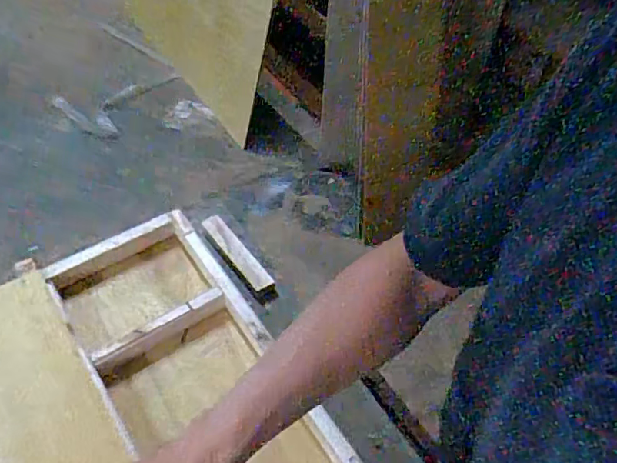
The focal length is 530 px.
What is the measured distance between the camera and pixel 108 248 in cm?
69.0

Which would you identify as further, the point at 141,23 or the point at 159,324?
the point at 159,324

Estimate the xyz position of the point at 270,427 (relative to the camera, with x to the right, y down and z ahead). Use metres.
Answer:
(-0.031, 0.159, 0.434)

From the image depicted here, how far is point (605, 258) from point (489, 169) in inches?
4.48

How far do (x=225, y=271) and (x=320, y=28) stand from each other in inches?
13.18

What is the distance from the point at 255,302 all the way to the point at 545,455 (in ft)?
1.305

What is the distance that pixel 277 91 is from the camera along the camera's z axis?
0.628 meters

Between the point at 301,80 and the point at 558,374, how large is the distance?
1.321ft

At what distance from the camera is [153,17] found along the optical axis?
19.79 inches

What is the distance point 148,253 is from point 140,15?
1.041 feet

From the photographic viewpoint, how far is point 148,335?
625 millimetres

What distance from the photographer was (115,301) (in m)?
0.674

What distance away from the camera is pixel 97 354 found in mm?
600

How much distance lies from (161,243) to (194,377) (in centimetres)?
18.6

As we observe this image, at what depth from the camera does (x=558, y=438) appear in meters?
0.425

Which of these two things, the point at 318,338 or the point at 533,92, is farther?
the point at 318,338

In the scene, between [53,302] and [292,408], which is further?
[53,302]

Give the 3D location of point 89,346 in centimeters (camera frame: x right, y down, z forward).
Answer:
(-26.3, 13.8, 64.0)

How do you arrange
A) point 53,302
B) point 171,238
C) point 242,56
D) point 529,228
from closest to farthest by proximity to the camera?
point 529,228 → point 242,56 → point 53,302 → point 171,238

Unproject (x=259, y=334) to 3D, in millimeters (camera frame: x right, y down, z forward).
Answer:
(-57, 121, 623)

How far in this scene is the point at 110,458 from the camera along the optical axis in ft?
1.798

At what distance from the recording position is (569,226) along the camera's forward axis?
0.430 meters

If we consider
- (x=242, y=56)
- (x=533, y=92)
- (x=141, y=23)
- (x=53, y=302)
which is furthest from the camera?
(x=53, y=302)
